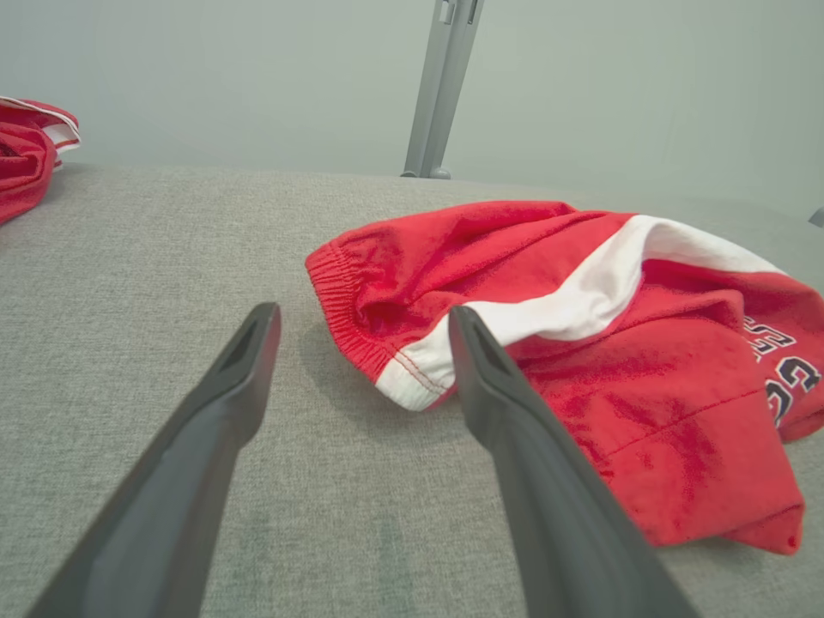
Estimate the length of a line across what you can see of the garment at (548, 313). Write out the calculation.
True size ≈ 17.9 cm
Endpoints: (379, 221), (783, 442)
Size in pixels = √((783 - 379)² + (442 - 221)²) = 460 px
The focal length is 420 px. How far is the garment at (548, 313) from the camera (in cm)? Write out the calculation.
Depth = focal length × true size / size in pixels = 420 × 17.9 / 460 = 16.3 cm
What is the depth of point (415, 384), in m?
0.16
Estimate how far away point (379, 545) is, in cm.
15.1
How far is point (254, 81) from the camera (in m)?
0.61
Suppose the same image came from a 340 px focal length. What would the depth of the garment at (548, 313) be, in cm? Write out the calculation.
Depth = focal length × true size / size in pixels = 340 × 17.9 / 460 = 13.2 cm
